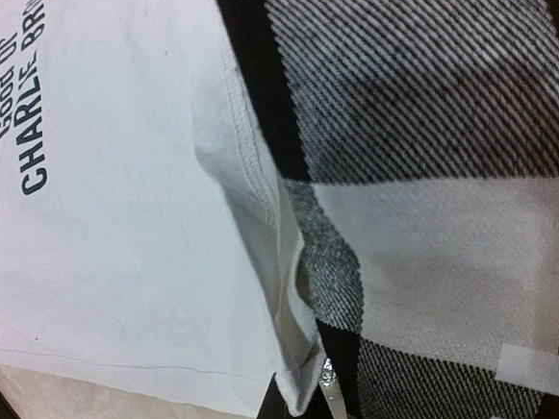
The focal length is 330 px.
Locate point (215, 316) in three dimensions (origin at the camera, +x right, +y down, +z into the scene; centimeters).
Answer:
(-3.1, 5.1, 15.0)

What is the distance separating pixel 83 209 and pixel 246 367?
125 millimetres

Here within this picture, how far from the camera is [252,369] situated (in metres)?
0.144

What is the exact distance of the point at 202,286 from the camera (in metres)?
0.152

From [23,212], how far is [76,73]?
0.323 ft

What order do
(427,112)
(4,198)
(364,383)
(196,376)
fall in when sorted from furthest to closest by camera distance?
(4,198)
(196,376)
(364,383)
(427,112)

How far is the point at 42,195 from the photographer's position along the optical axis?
0.565ft

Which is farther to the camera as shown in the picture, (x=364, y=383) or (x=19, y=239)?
(x=19, y=239)

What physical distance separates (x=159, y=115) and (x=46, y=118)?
3.67 inches

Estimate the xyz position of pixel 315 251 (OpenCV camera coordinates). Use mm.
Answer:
(7, 8, 66)

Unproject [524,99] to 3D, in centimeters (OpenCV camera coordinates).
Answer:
(2.9, -1.3, 3.0)

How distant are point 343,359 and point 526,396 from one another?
4.1cm

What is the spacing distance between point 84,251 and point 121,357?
65 millimetres

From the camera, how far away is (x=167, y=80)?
15.4 centimetres

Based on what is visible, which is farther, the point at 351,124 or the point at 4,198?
the point at 4,198

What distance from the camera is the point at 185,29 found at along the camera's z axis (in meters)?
0.150

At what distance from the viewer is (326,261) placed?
2.54 inches

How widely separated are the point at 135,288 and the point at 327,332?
126 mm

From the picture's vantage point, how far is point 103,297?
0.163 metres

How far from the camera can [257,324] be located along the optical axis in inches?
5.50

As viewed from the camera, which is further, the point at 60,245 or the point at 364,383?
the point at 60,245

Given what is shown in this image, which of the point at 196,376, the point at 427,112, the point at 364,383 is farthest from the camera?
the point at 196,376

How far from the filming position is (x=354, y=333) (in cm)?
6.4
